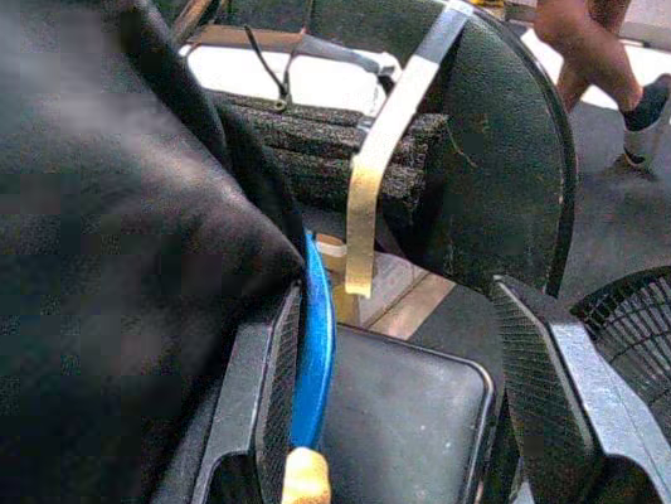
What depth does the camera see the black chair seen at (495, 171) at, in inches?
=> ~12.6 in
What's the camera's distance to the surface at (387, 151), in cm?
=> ~26.7 cm
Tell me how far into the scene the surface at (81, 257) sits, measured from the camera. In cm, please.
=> ~6.7 cm
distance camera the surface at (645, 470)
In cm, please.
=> ~6.3 cm
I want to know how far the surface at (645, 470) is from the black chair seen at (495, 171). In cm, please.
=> ~27.6 cm
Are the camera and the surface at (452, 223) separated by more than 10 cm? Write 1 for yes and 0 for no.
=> 1
